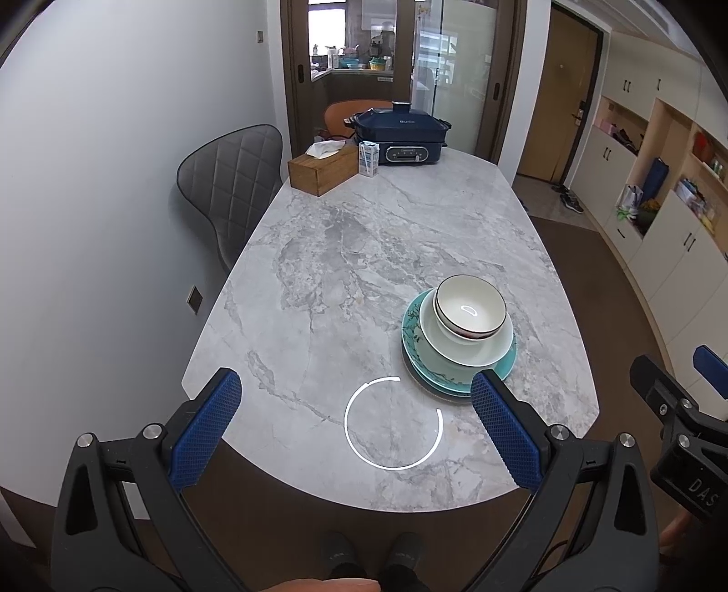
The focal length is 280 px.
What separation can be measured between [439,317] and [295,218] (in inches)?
18.55

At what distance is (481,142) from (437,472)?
2.175 m

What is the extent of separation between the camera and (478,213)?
2.398ft

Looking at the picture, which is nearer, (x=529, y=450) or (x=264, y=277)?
(x=529, y=450)

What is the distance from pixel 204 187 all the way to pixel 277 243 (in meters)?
0.457

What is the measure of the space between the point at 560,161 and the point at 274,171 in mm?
3307

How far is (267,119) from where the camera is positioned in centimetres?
153.5

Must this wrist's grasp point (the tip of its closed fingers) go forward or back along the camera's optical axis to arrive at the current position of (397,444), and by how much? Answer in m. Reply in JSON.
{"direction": "forward", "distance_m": 0.228}

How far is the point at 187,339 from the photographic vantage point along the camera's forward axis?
102.1 cm

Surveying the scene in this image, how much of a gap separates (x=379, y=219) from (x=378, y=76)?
154.4 centimetres

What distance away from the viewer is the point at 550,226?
2.023m

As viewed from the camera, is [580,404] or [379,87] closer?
[580,404]

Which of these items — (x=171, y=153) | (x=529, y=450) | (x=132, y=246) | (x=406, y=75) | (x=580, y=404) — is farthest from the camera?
(x=406, y=75)

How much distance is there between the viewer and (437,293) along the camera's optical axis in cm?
40.7

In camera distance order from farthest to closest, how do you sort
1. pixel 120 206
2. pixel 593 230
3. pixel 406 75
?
pixel 593 230
pixel 406 75
pixel 120 206

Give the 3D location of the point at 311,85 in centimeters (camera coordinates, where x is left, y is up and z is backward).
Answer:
(29.7, 141.1, -153.8)

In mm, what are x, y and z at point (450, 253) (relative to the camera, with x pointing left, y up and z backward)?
(-218, 87, -617)

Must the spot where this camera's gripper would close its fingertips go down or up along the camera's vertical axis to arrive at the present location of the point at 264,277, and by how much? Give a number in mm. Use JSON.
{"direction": "up", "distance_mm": 65}

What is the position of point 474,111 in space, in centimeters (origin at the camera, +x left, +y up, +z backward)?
(-89.8, 135.1, -165.9)

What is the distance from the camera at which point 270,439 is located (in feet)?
1.180

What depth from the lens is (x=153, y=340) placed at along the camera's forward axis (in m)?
0.802

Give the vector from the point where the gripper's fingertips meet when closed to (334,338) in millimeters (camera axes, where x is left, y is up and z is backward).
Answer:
(36, -44, -346)

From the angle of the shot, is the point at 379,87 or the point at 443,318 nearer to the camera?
the point at 443,318

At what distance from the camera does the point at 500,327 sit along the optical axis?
367 mm

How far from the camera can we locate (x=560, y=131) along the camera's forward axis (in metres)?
2.146

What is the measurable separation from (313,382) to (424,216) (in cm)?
51.4

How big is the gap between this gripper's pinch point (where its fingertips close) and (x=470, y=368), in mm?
294
